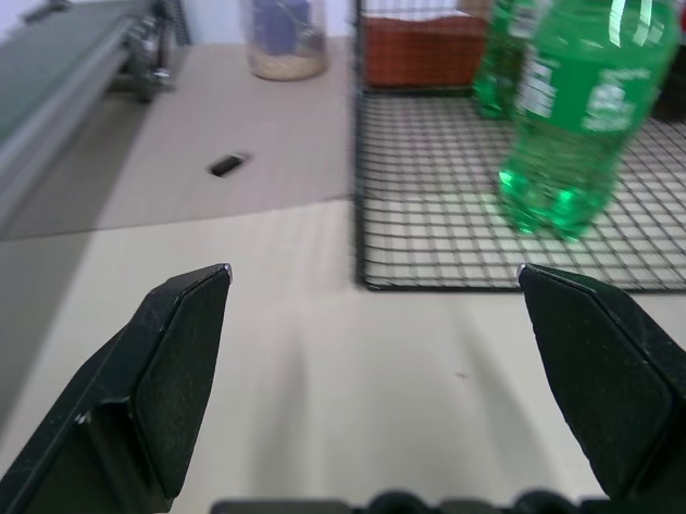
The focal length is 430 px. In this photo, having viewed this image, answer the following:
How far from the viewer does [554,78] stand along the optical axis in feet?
0.635

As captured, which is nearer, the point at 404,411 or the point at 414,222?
the point at 404,411

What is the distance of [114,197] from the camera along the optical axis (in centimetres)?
31.0

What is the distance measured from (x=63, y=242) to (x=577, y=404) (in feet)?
0.986

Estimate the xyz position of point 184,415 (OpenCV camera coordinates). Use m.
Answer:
(-0.027, 0.028, 0.074)

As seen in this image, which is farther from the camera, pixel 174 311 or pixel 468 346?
pixel 468 346

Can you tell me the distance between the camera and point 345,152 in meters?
0.334

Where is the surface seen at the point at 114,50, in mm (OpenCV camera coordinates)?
(-189, -172, 350)

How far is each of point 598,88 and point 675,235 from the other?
0.406 feet

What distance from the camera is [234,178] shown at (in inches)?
12.43

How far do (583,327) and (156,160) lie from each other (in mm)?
344

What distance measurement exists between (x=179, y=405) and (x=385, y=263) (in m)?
0.183

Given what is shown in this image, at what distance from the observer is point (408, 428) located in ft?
0.559

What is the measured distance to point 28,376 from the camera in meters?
0.199

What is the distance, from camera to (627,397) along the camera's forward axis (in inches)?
2.65

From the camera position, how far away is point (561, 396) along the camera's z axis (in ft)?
0.282

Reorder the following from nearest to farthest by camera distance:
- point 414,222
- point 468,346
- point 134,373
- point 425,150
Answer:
point 134,373 < point 468,346 < point 414,222 < point 425,150

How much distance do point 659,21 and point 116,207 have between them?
1.063 ft

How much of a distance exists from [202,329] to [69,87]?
0.938 feet

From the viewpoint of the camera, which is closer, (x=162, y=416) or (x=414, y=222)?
(x=162, y=416)

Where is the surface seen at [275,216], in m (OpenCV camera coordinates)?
(-0.044, -0.026, 0.282)

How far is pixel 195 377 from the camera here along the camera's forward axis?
79 mm

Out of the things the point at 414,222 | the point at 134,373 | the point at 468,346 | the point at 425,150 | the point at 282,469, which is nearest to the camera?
the point at 134,373
